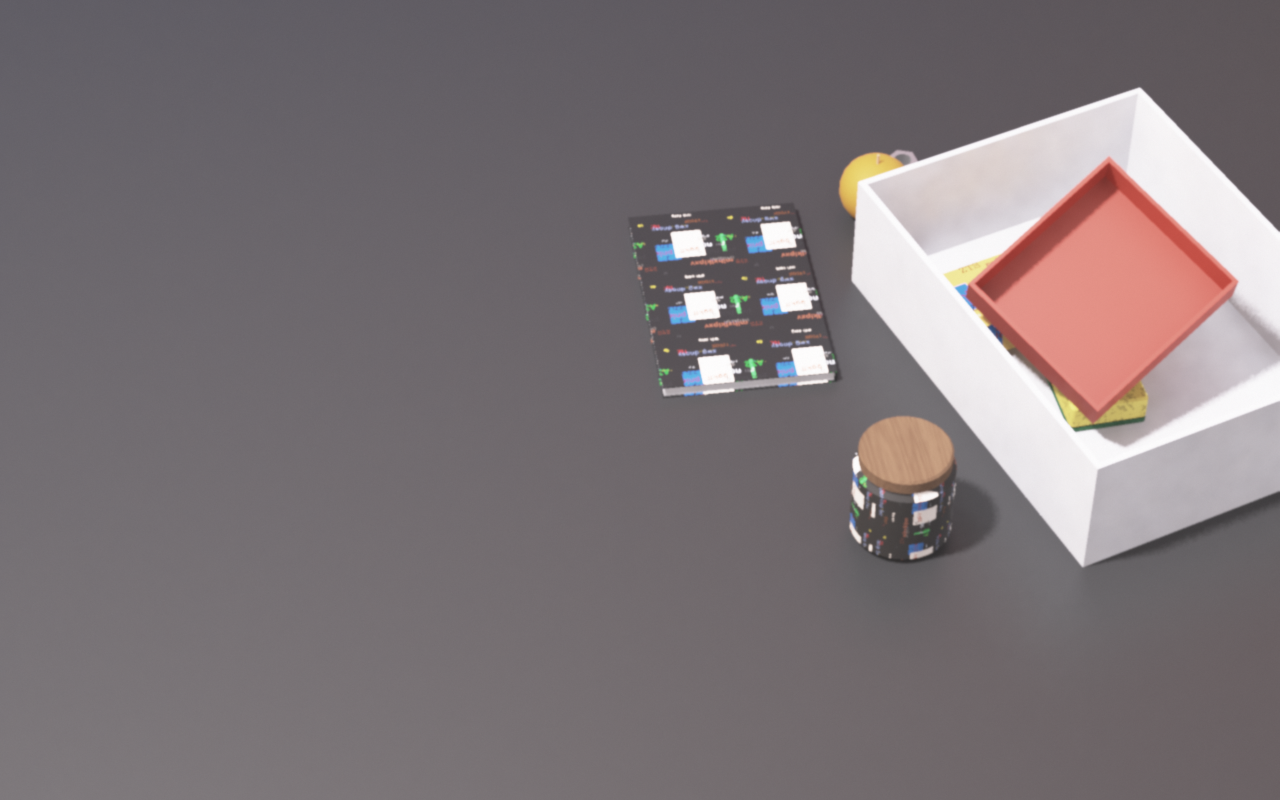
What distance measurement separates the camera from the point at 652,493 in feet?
9.068

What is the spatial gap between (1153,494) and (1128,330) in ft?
0.618

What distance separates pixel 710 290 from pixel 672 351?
0.088 metres

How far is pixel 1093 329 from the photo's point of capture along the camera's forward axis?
280.9cm

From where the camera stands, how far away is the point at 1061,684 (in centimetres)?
261.2

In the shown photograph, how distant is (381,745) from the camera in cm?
256.5

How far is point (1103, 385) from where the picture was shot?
9.167 ft

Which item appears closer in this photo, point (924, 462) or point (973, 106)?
point (924, 462)

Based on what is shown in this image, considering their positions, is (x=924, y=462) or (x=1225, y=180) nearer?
(x=924, y=462)

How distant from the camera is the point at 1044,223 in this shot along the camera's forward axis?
9.222ft

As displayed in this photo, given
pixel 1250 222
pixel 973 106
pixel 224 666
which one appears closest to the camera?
pixel 224 666

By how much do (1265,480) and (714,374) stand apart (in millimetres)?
491

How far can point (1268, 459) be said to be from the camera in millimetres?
2728

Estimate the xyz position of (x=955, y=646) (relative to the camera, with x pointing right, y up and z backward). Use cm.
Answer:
(26.1, -20.4, -264.1)

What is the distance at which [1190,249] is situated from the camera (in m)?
2.806

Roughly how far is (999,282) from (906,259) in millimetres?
85

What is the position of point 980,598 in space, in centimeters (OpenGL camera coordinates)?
(28.6, -16.7, -267.9)
